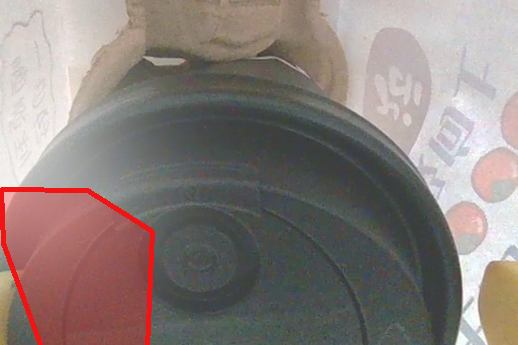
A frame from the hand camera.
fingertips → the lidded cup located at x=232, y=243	0.8 in
